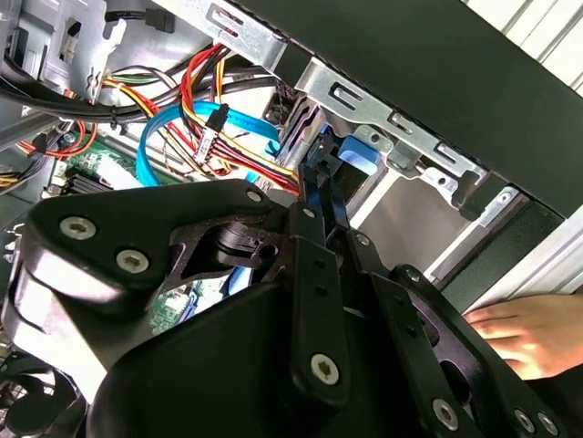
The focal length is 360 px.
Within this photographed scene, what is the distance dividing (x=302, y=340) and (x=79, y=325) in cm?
4.1

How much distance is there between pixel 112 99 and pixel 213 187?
0.694 ft

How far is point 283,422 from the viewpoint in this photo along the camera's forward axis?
0.06 meters

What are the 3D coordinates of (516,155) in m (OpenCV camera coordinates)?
(0.084, -0.023, 0.132)

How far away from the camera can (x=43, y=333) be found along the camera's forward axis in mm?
72

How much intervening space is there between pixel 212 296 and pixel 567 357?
37.8 cm

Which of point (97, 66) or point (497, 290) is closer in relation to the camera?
point (97, 66)

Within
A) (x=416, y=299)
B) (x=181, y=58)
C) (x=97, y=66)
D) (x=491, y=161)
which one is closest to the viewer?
(x=416, y=299)

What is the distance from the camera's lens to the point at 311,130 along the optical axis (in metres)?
0.17

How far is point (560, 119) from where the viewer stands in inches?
4.94

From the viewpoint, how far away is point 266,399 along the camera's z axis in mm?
63

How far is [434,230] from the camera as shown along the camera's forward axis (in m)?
0.20

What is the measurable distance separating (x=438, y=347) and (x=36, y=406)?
1.193ft

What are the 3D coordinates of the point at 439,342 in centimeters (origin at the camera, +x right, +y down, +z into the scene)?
(4.4, 3.7, 10.5)

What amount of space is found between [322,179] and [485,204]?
68 millimetres

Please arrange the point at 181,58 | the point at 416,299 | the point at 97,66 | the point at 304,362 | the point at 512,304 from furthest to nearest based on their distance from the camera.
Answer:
the point at 512,304 > the point at 181,58 > the point at 97,66 > the point at 416,299 > the point at 304,362

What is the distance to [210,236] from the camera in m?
0.11

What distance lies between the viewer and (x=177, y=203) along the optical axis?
3.58 inches

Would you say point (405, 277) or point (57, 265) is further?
point (405, 277)

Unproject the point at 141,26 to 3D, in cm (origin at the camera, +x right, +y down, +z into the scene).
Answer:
(-10.9, -13.9, 26.2)

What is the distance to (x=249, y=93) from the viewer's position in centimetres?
28.5

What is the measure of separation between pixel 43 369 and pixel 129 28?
0.32 m

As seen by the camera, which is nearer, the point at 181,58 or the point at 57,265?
the point at 57,265
